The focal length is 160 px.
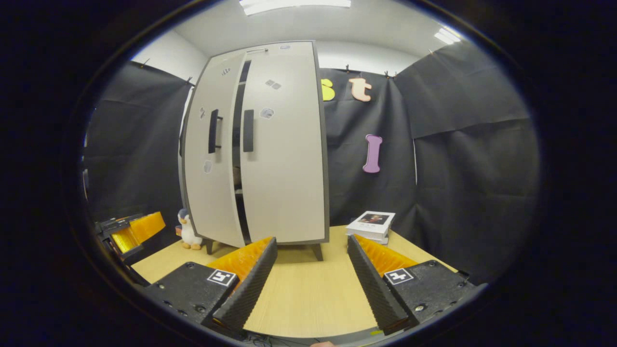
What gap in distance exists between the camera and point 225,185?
0.374m

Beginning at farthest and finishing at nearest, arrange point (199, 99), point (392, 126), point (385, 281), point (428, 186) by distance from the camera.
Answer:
point (392, 126) > point (428, 186) > point (199, 99) > point (385, 281)

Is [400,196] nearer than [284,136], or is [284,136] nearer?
[284,136]

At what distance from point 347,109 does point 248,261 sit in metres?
1.102

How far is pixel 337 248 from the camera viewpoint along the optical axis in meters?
0.615

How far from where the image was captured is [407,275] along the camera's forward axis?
0.059m

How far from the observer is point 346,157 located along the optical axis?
3.218 feet

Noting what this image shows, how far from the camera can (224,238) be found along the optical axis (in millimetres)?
388

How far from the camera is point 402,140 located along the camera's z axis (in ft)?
3.079

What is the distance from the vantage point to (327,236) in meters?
0.511

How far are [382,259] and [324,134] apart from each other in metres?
0.453

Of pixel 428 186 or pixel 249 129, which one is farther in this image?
pixel 428 186

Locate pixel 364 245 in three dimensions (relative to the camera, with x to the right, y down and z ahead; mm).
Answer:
(49, 69, 119)

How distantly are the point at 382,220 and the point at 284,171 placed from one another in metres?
0.550

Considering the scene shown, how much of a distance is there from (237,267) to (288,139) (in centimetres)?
43.0

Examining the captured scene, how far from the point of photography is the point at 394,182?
0.968m

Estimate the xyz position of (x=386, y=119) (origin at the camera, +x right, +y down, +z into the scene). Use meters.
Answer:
(0.562, -0.485, 0.962)

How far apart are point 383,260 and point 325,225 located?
43.3 centimetres

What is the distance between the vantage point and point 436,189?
2.397ft

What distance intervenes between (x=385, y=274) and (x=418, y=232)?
116.1cm

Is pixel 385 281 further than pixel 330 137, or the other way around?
pixel 330 137

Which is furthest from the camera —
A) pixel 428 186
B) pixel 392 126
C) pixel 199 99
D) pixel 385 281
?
pixel 392 126

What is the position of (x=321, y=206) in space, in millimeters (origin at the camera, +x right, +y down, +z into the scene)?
(38, 109, 496)
